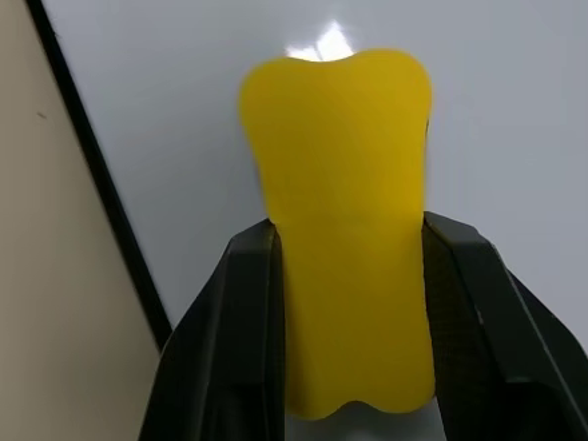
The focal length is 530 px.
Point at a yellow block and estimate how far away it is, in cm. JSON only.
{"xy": [334, 130], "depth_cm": 9.5}
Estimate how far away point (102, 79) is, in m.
0.12
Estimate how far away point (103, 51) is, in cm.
12.6
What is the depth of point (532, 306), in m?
0.07
